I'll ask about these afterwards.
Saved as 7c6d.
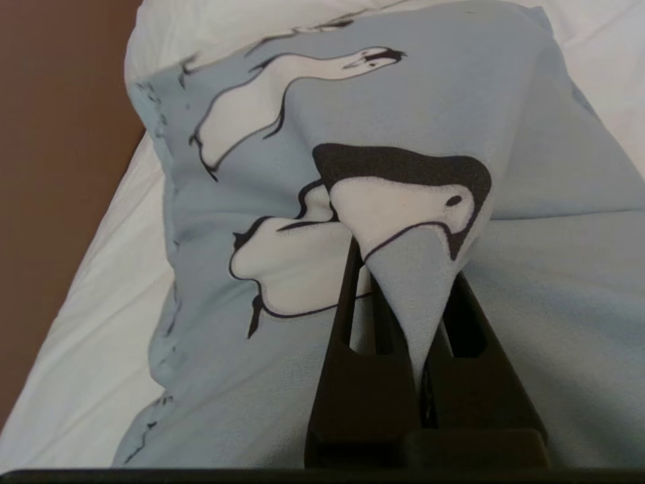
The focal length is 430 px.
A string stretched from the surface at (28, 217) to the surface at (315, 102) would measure 1531 mm.
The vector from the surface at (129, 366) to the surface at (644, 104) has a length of 691 mm.
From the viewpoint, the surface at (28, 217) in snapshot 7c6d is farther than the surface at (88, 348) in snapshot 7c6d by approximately 830 mm.
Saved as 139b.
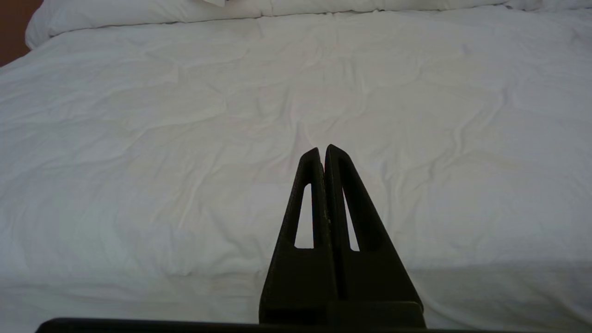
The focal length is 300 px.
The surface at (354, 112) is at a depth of 608 mm.
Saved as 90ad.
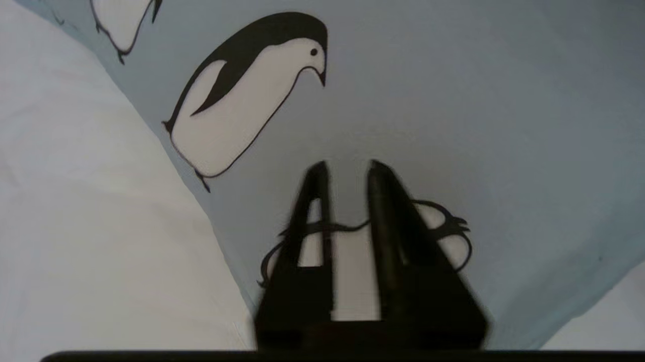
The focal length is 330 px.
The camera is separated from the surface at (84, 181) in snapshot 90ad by 380 mm.
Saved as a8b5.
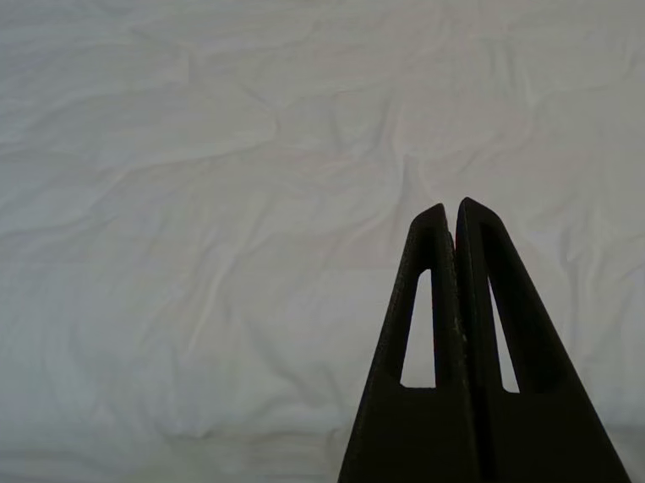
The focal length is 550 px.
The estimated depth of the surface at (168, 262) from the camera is 500 mm.
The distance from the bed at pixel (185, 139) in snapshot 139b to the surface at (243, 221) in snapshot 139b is 227 mm.
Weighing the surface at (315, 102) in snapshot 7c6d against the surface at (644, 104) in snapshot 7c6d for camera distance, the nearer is the surface at (315, 102) in snapshot 7c6d.
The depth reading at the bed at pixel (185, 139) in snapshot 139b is 552 mm.
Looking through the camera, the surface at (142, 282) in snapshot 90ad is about 339 mm away.
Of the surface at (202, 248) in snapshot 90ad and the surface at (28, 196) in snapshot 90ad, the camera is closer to the surface at (202, 248) in snapshot 90ad.
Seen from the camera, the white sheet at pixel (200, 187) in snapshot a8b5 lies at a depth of 575 mm.
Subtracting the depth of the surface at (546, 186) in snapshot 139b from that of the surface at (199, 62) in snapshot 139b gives 355 mm.
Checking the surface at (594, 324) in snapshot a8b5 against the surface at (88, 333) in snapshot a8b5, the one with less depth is the surface at (594, 324) in snapshot a8b5.
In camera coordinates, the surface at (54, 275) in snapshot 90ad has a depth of 358 mm.
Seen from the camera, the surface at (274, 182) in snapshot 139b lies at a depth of 463 mm.
